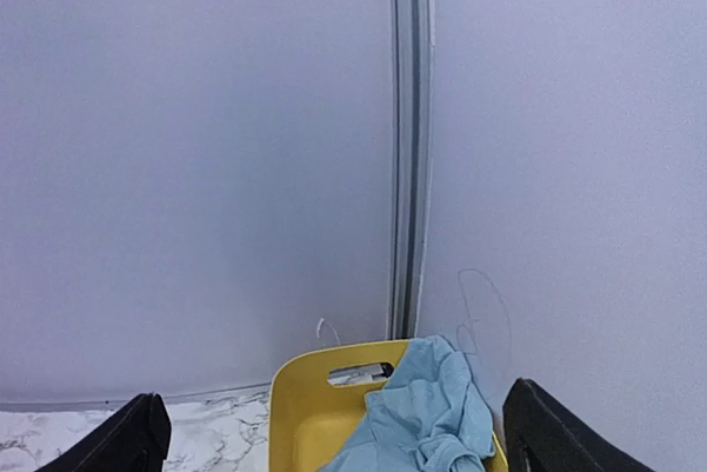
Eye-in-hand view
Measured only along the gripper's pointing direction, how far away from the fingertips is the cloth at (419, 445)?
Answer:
15.8 centimetres
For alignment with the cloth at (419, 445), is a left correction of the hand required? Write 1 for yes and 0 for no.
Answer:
0
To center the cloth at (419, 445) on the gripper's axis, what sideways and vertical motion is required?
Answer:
9.6 centimetres right and 28.1 centimetres down
